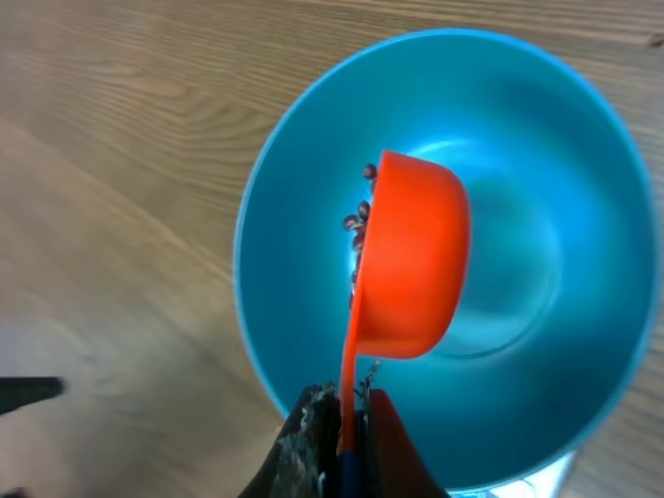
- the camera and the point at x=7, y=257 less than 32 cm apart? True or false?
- false
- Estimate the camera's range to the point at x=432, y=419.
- 19.1 cm
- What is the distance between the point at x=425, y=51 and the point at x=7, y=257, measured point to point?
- 63.7 cm
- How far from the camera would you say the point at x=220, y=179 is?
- 37.9 cm
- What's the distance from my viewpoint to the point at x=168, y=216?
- 41.6 cm
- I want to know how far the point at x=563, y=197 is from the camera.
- 18.2 cm
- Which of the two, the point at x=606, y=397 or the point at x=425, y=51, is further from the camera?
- the point at x=425, y=51
